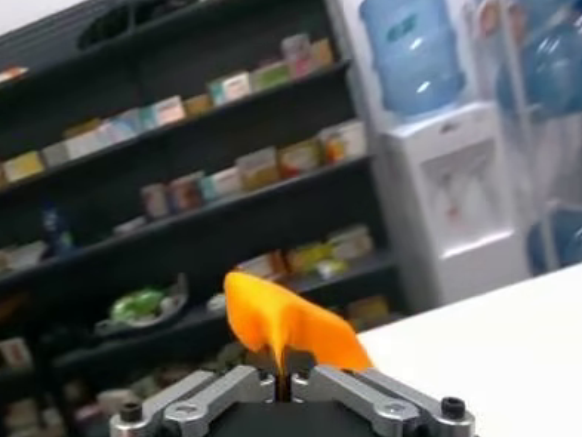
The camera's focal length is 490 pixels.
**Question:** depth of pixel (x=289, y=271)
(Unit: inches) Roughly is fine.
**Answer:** 75 inches.

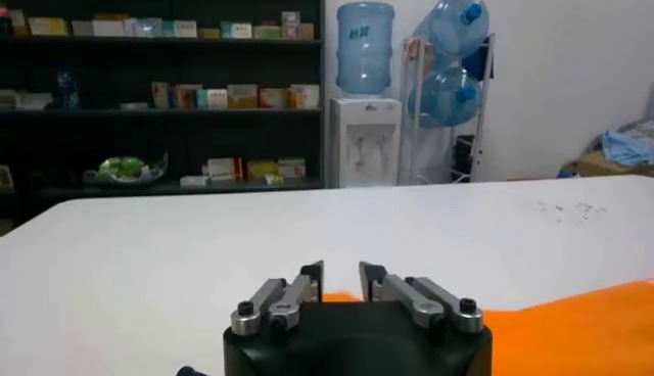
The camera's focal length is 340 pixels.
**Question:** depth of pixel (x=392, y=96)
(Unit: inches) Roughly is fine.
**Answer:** 75 inches.

